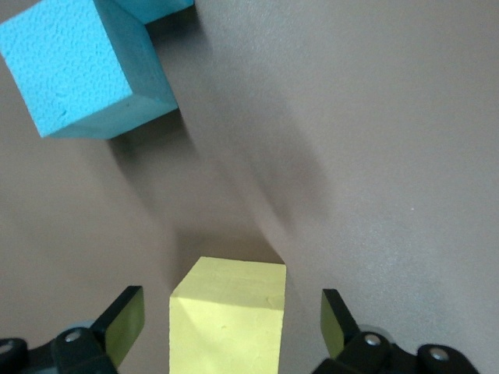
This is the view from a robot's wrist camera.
If the cyan block at (x=82, y=60) swapped spots with whatever lies at the centre of the frame, would the centre item head right or left? -> left
If the cyan block at (x=82, y=60) were nudged away from the picture's centre line, which way would it travel, left or right? -> left
